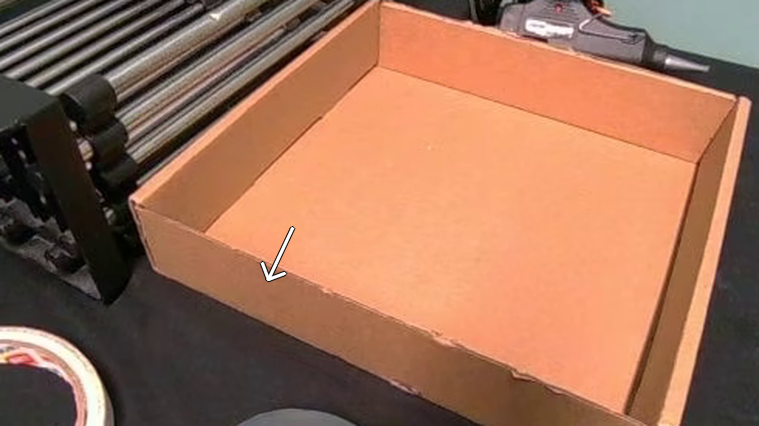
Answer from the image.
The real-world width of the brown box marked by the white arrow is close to 202mm.
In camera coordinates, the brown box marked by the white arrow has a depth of 215mm.
